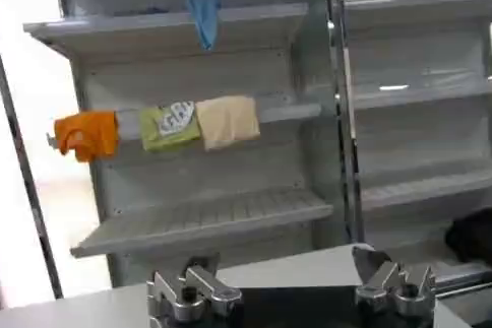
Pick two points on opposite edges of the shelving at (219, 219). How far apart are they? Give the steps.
Physical span: about 87.4 cm
Edge pixels: (87, 239), (325, 203)
Span in the image = sqrt((325 - 87)^2 + (239 - 203)^2) = 241 px
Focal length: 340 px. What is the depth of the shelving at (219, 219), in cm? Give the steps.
Depth = focal length * physical span / span in the image = 340 * 87.4 / 241 = 123.3 cm
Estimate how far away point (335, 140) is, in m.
1.122
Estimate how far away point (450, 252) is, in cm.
153.2
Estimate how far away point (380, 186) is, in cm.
141.3
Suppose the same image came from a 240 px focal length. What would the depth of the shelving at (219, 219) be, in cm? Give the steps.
Depth = focal length * physical span / span in the image = 240 * 87.4 / 241 = 87.0 cm
